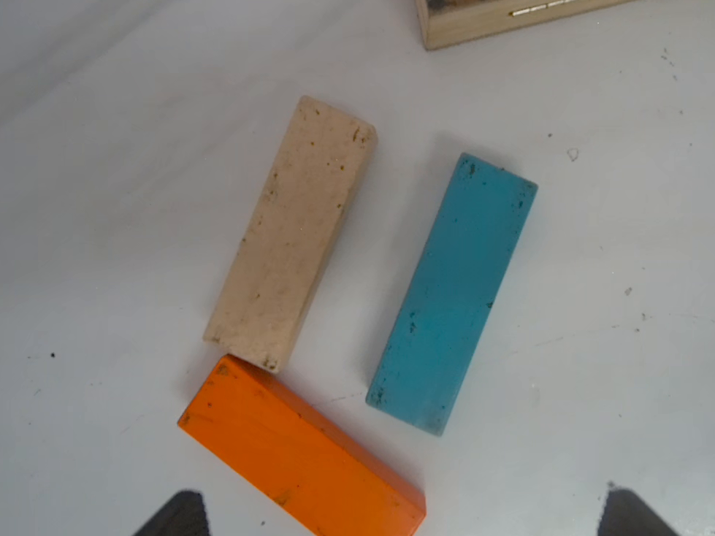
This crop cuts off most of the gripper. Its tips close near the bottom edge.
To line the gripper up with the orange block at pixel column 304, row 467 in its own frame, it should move 1.4 in to the left and 2.2 in down.
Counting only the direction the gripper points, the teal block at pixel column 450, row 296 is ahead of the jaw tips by 3.3 in.
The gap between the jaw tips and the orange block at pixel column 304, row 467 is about 3.4 in.
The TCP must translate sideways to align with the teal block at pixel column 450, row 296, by 0.6 in to the right.
